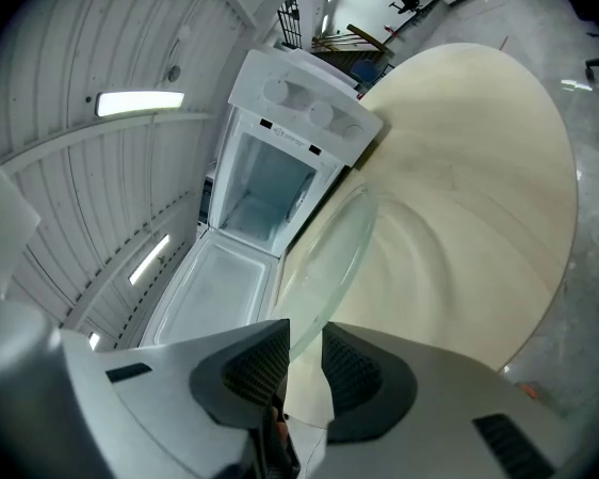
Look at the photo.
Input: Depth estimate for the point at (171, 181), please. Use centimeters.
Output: Looks like 265.3 centimeters.
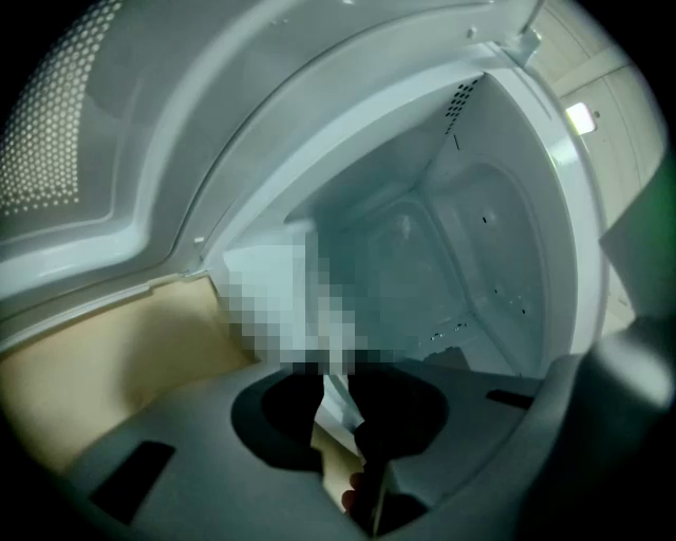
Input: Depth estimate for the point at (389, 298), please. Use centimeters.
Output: Looks like 32.3 centimeters.
